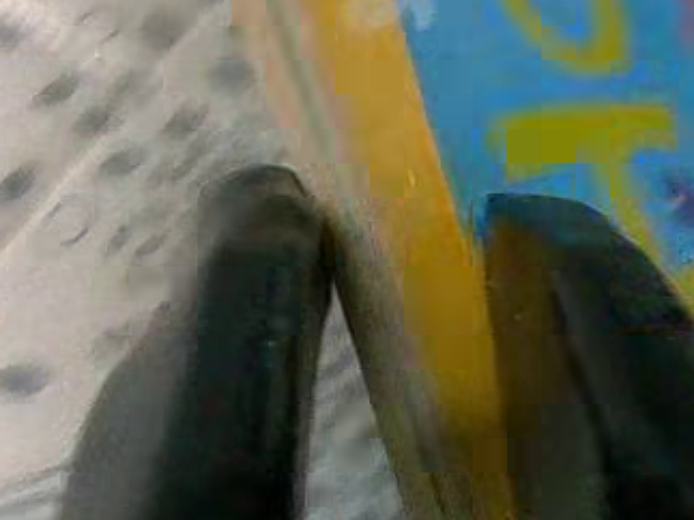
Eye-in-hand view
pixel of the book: [594, 35]
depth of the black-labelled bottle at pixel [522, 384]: no black-labelled bottle visible
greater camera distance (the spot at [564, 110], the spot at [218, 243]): the spot at [564, 110]
